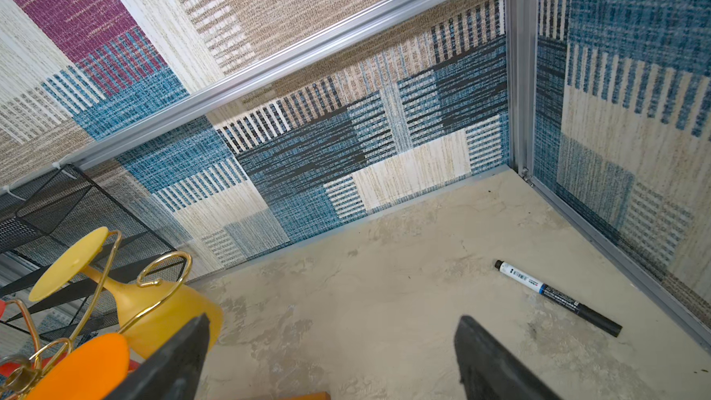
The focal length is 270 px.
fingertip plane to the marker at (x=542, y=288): 21.5 cm
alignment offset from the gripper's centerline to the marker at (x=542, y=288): Right by 30.5 cm, down by 21.4 cm
